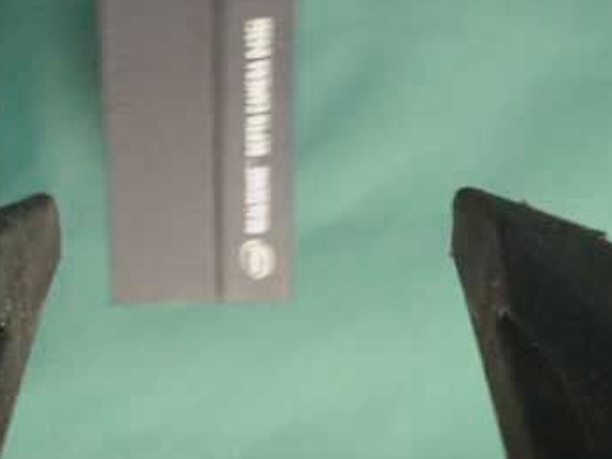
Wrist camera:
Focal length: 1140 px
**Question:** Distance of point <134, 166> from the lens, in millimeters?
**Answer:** about 314 mm

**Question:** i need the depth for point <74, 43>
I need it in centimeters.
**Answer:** about 38.8 cm

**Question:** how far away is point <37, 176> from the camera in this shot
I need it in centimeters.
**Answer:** about 40.5 cm

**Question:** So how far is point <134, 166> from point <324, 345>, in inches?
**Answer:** about 5.9 in

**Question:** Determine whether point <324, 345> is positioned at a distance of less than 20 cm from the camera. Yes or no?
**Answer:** no

